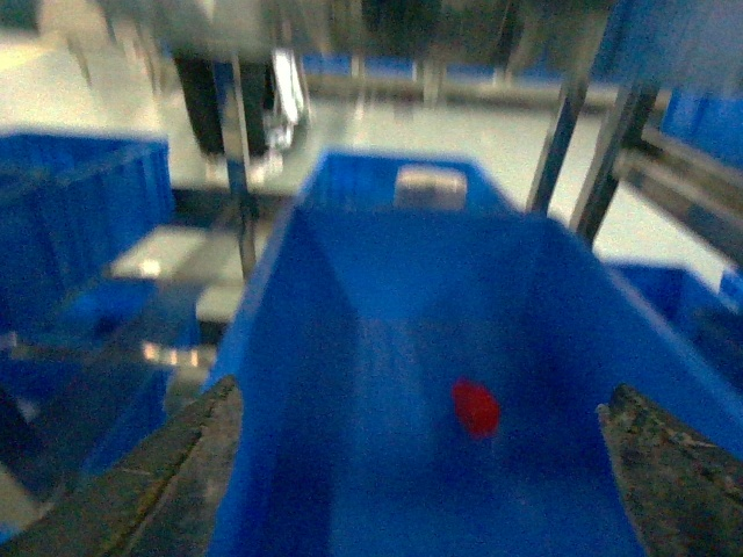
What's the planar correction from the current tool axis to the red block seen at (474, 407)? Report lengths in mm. right: 86 mm, then down: 282 mm
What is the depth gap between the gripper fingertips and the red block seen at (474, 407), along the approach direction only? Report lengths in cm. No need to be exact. 28 cm
